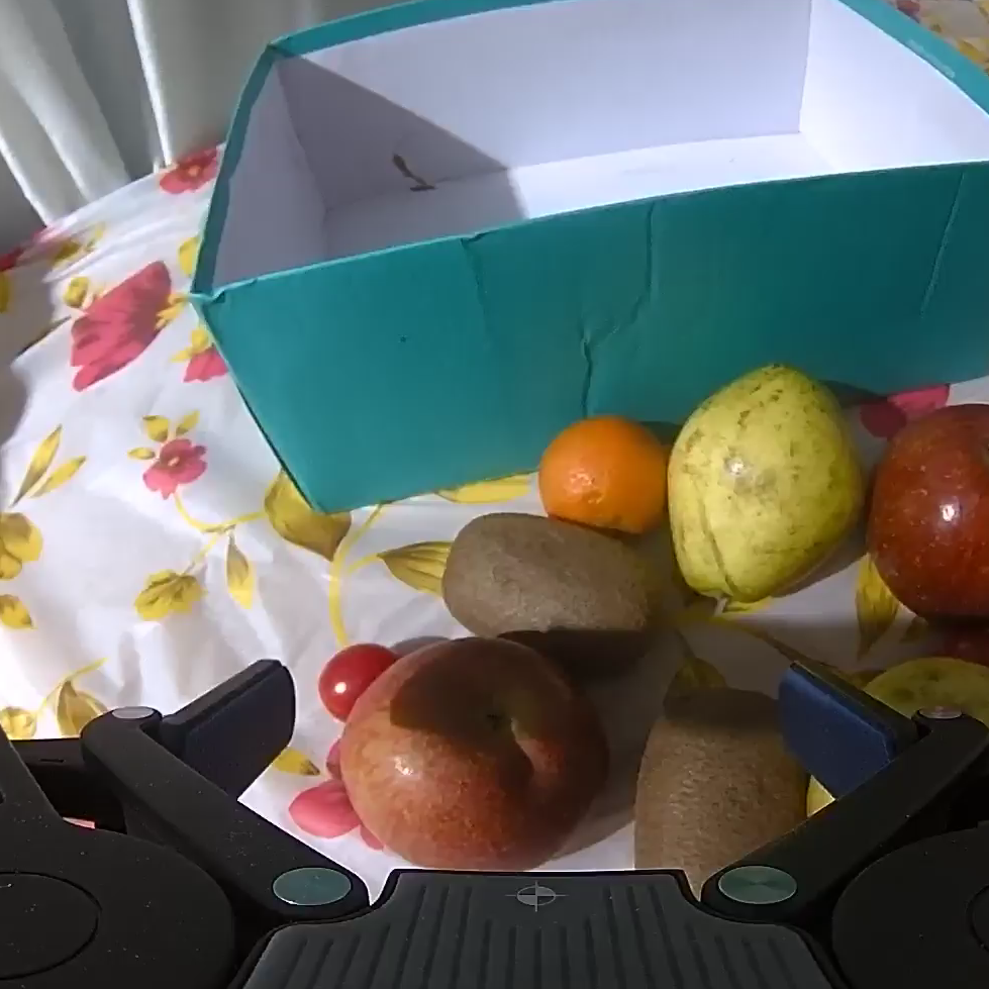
Hey, how wide's the yellow-green pear at (765,495)? No need to be exact. Looks like 60 millimeters.
Kindly provide the distance between the empty teal box at (633,303) and the red apple at (969,512). No need to be exact. I get 115 millimeters.
